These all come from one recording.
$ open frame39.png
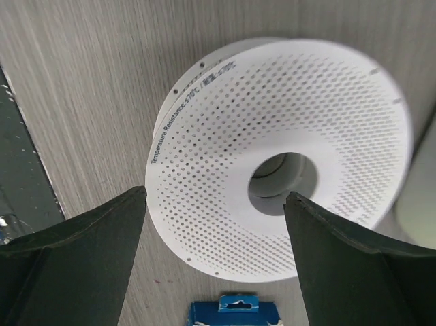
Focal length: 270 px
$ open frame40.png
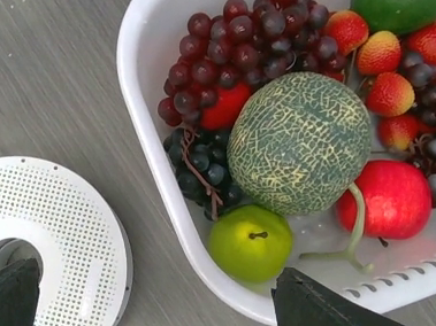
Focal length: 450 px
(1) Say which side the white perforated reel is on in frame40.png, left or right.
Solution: Left
